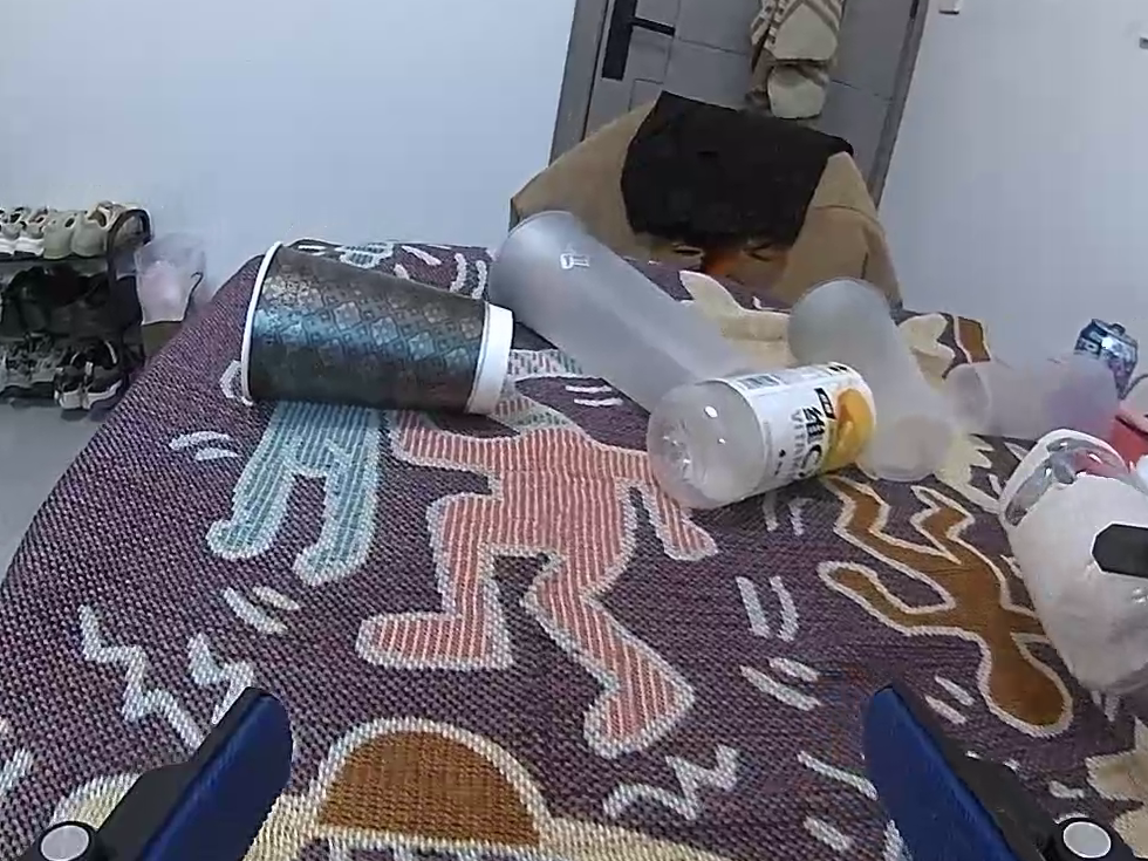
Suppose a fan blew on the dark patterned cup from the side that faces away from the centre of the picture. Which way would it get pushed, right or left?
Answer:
right
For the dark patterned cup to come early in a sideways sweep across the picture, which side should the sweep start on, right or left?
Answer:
left
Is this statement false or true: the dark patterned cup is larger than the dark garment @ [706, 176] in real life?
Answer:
false
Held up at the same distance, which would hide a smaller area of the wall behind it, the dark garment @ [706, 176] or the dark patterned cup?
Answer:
the dark patterned cup
